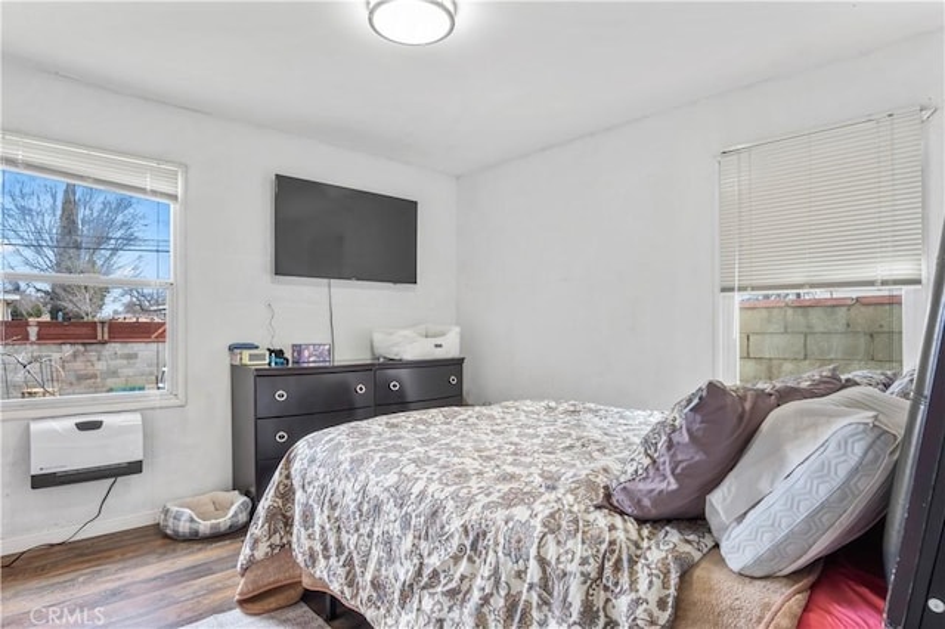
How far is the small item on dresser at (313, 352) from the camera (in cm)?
352.7
